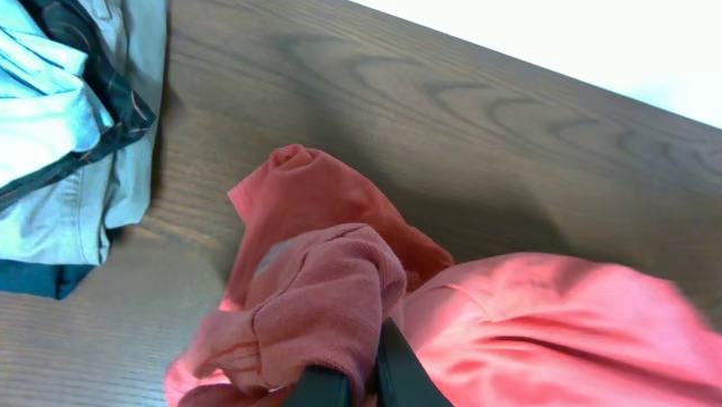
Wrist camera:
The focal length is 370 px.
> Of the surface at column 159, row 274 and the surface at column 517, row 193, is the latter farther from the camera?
Yes
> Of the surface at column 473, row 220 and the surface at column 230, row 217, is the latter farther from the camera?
No
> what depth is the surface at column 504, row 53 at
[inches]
21 inches
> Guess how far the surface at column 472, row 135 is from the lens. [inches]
19 inches
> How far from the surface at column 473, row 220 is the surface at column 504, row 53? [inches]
11 inches
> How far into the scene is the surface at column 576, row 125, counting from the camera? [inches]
22 inches
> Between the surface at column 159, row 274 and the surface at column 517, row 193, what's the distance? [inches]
17 inches
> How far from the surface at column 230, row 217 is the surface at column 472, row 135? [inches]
13 inches
